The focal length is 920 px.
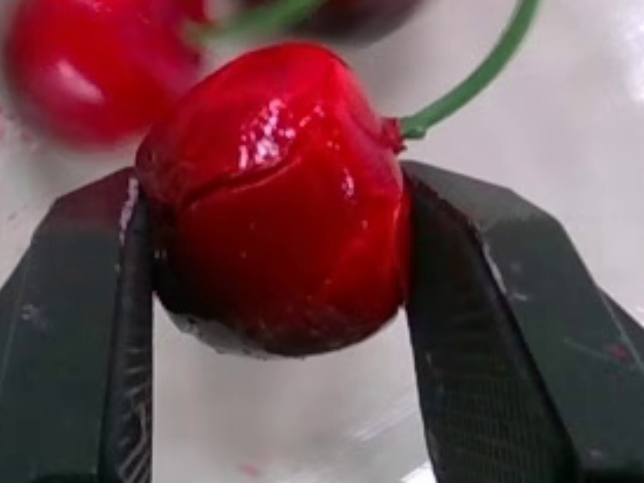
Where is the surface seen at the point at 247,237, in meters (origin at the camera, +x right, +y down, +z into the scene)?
(-0.007, 0.000, 0.086)

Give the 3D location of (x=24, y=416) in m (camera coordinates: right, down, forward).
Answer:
(-0.021, 0.012, 0.063)

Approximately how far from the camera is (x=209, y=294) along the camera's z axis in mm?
89

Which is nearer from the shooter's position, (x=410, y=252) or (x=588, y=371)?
(x=588, y=371)

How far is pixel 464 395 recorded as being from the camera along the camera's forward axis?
0.081 m

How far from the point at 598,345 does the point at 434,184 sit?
0.025 meters

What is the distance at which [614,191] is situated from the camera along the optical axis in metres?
0.148

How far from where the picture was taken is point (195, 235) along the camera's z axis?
8.7 cm

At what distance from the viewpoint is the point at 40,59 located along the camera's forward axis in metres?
0.117

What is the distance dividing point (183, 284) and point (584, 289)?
3.6 cm

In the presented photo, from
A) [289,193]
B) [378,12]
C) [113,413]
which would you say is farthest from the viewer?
[378,12]

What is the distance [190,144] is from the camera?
0.088 metres

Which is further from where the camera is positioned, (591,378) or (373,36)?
(373,36)

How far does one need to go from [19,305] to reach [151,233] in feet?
0.067

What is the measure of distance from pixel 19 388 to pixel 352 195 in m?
0.036

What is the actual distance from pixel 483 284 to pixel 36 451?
0.037 m

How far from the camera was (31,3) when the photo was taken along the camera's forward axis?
0.118 meters

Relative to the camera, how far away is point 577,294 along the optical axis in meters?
0.075

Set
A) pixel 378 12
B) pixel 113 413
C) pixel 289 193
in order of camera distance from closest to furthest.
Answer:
pixel 113 413
pixel 289 193
pixel 378 12

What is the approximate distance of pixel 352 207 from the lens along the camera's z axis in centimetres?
8.6

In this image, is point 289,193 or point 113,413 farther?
point 289,193

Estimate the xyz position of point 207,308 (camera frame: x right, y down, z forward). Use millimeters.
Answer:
(-11, 6, 90)
